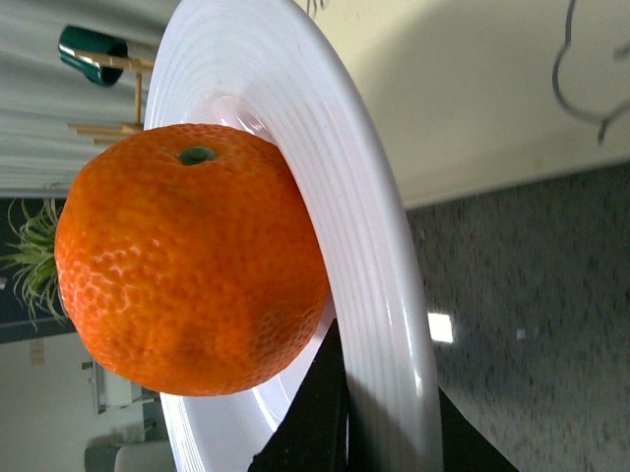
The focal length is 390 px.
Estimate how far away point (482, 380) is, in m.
0.212
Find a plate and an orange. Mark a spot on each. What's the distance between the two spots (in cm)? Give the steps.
Plate: pixel (369, 255), depth ≈ 6.2 cm
Orange: pixel (186, 261), depth ≈ 7.9 cm
Gap across the image ≈ 3.5 cm
Depth gap = 7.9 − 6.2 = 1.7 cm
Total distance = √(gap across the image² + depth gap²) = √(3.5² + 1.7²) = 3.9 cm
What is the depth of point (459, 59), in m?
0.209
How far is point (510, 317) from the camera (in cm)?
19.7
